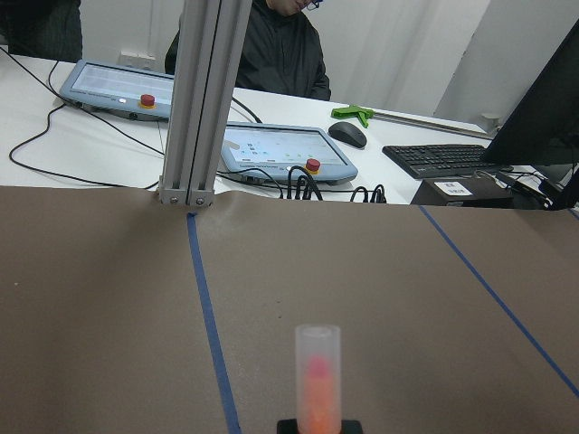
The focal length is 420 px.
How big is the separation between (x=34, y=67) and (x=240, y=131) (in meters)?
0.507

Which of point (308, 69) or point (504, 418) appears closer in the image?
point (504, 418)

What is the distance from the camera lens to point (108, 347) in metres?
0.363

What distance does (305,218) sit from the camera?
0.602 m

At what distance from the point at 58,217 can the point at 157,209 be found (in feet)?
0.358

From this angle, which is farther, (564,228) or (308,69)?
(308,69)

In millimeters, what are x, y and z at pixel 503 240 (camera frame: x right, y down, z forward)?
(362, 38, 711)

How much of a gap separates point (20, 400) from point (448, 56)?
2275mm

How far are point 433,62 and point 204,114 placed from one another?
6.675 ft

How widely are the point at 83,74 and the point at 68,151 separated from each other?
286 mm

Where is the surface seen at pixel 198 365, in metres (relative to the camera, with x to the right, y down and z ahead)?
(-0.081, 0.131, 0.374)

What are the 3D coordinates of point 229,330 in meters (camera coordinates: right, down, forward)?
(-0.059, 0.110, 0.413)

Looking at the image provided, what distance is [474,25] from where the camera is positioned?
1.986 m

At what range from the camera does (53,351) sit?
1.139ft

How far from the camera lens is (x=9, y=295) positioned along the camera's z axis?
37.6 centimetres

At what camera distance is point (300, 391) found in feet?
0.760

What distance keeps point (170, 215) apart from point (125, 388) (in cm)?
22.9

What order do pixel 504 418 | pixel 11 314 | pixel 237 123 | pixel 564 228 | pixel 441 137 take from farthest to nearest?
pixel 441 137, pixel 237 123, pixel 564 228, pixel 504 418, pixel 11 314

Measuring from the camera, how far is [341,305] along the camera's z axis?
0.483 m

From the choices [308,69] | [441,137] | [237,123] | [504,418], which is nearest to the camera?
[504,418]

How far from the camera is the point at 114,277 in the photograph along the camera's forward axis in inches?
16.72

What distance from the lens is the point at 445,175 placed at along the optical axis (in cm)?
109.3

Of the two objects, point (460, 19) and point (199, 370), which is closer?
point (199, 370)
